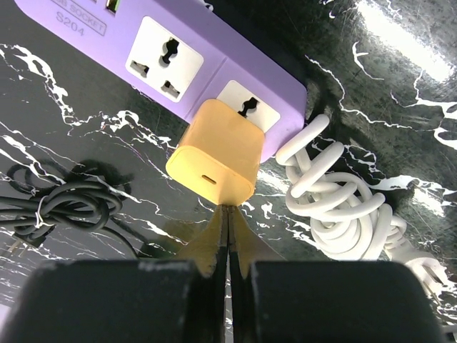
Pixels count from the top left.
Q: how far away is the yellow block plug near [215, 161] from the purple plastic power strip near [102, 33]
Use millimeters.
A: Roughly 88 millimeters
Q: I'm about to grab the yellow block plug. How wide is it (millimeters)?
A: Roughly 39 millimeters
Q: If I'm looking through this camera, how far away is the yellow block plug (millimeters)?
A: Roughly 126 millimeters
